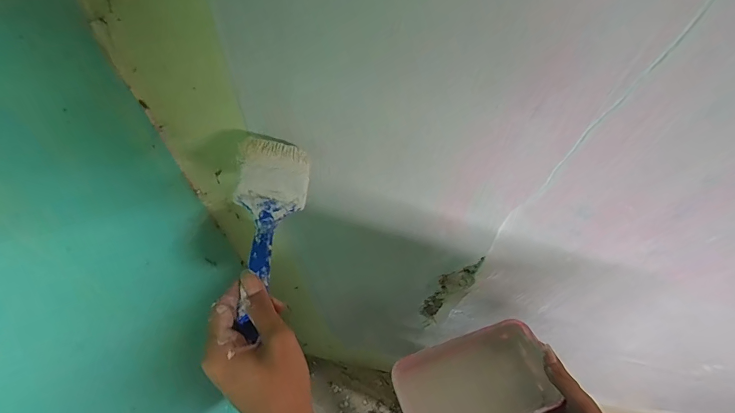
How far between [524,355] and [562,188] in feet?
0.898

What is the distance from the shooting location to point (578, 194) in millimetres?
357

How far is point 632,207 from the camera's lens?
352mm

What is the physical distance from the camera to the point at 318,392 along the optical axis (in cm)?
138.8

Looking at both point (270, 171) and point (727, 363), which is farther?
point (727, 363)

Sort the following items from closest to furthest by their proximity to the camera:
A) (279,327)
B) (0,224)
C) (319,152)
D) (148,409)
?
(279,327)
(319,152)
(0,224)
(148,409)

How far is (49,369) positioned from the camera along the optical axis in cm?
49.5

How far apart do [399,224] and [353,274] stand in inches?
14.33

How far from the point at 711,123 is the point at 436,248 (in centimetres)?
28.9

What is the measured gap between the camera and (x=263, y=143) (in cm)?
34.9

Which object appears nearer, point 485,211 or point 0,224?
point 485,211

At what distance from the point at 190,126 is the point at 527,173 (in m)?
0.326

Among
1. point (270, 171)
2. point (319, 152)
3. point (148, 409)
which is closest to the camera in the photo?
point (270, 171)

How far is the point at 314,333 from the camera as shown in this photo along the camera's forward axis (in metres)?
1.350

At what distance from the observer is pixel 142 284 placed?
1.896ft

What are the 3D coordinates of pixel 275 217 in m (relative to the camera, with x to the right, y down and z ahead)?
(-0.083, 0.010, 0.343)

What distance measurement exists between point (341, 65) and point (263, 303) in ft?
0.724

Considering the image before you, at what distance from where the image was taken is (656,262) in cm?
41.9

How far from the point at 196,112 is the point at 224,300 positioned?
0.177m

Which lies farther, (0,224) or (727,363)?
(727,363)

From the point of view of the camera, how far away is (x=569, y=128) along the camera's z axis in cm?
29.5

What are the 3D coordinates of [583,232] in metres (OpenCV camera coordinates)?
(0.231, 0.028, 0.409)

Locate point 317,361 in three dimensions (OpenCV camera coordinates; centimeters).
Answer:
(-18.6, 57.3, 141.0)
